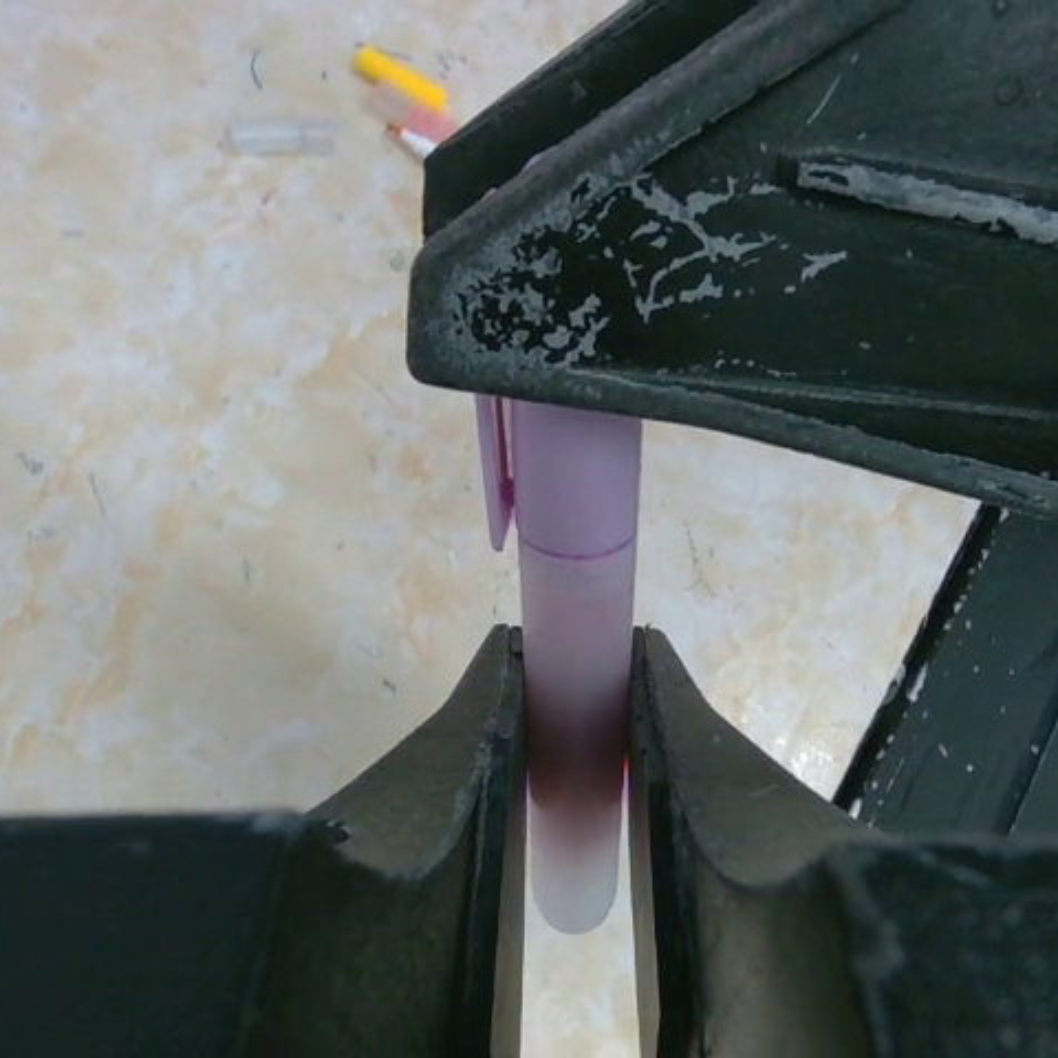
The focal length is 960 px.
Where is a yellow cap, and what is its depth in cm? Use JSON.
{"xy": [375, 65], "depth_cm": 39.7}
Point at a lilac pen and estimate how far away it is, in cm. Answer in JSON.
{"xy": [556, 450], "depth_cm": 10.3}
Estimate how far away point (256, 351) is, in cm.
35.8
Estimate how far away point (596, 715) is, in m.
0.123
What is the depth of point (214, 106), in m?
0.381
